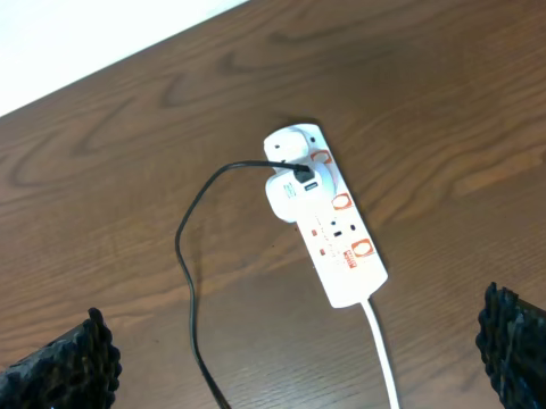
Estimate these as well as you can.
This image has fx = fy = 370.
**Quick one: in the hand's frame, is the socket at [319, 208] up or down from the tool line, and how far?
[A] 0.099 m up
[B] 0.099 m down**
B

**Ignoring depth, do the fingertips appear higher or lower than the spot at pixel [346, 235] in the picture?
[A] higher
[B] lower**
B

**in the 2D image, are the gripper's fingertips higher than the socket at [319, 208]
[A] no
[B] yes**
A

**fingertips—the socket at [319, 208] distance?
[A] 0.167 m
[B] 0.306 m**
B

